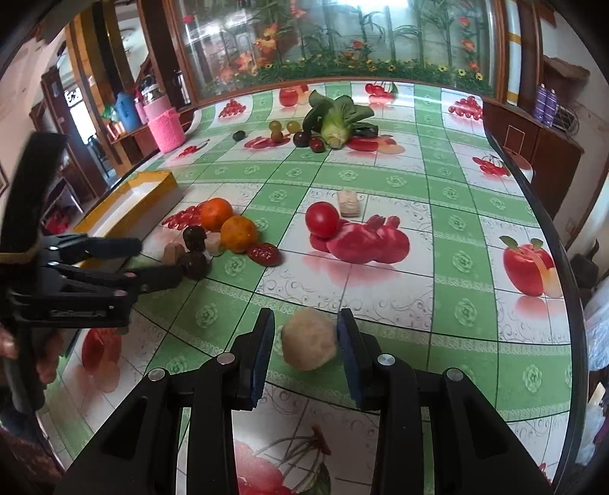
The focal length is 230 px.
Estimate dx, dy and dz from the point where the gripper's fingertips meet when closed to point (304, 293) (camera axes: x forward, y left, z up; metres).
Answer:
(0.040, 0.000, 0.008)

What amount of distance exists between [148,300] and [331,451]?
197mm

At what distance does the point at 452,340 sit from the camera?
125 mm

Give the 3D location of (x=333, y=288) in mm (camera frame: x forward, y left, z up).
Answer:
(168, -23, -25)

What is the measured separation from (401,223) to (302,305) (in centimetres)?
11.8

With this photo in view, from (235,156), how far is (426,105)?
1.258 feet

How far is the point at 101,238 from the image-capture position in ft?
0.510

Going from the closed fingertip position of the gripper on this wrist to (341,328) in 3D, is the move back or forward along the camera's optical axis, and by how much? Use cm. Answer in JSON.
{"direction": "back", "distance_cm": 2.5}

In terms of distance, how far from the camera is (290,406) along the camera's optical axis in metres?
0.118

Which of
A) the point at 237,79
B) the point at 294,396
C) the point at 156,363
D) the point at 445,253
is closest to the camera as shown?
the point at 294,396

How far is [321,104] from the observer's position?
30.4 cm

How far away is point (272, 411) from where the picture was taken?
11.6 centimetres

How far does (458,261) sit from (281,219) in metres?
0.167

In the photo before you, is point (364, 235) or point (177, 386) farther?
point (364, 235)

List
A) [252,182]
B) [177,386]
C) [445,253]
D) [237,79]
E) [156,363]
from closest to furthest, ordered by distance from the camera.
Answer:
[177,386], [156,363], [445,253], [252,182], [237,79]

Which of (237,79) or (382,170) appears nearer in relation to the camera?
(382,170)

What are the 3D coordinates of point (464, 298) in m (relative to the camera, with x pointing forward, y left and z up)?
(0.142, -0.121, -0.033)

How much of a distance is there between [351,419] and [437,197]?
223 mm

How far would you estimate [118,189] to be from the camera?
32.7cm

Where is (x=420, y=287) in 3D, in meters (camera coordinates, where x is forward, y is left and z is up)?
(0.156, -0.087, -0.025)

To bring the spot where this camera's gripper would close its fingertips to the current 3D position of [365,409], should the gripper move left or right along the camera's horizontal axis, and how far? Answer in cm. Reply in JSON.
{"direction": "right", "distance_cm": 2.1}

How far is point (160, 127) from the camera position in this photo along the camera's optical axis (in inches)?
16.53

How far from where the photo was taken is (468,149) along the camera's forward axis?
28.7 cm

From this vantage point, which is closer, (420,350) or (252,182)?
(420,350)

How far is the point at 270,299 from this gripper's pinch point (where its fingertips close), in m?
0.049

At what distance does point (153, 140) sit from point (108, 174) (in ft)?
10.748

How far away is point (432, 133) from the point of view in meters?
0.330
